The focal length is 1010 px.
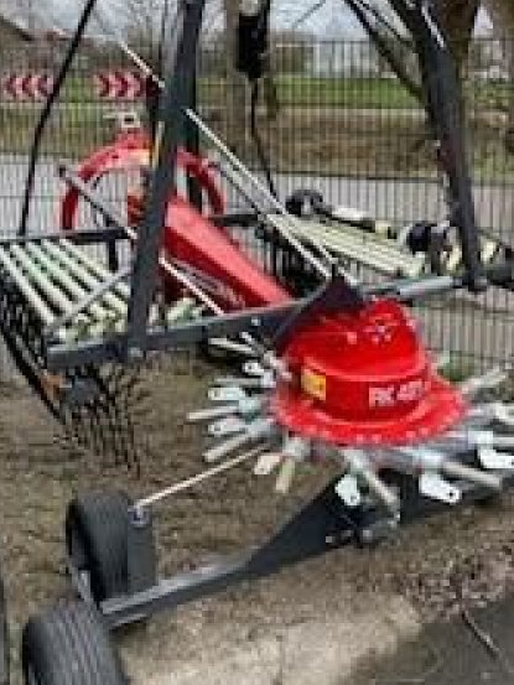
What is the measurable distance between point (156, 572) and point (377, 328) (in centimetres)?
83

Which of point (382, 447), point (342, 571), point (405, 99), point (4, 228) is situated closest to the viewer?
point (382, 447)

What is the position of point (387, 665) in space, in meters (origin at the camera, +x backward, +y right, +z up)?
(-2.58, 0.33, -0.82)

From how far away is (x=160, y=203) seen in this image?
229 centimetres

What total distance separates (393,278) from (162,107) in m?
0.87

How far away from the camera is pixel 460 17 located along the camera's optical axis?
1134 cm

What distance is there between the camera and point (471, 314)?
4520 millimetres

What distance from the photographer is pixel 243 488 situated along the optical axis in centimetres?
344

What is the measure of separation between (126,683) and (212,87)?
293cm

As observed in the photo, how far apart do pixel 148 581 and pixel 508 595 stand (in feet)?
3.46

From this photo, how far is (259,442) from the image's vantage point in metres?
2.74

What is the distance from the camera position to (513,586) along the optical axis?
2905mm

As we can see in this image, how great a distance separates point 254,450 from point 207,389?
1.51 meters

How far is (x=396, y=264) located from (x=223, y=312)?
516mm

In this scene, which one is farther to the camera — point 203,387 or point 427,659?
point 203,387

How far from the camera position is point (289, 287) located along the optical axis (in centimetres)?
334

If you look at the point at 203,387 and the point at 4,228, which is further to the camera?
the point at 4,228

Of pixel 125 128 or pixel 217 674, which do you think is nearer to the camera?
pixel 217 674

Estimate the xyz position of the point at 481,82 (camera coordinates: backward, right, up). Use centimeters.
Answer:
(-413, 92, 107)

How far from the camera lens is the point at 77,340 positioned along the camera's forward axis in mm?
2482

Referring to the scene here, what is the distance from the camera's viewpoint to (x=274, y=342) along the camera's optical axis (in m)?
2.68

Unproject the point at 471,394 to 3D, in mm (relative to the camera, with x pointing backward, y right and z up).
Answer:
(-2848, 606, -147)

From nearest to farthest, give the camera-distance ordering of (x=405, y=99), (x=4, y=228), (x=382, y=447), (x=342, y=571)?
1. (x=382, y=447)
2. (x=342, y=571)
3. (x=405, y=99)
4. (x=4, y=228)
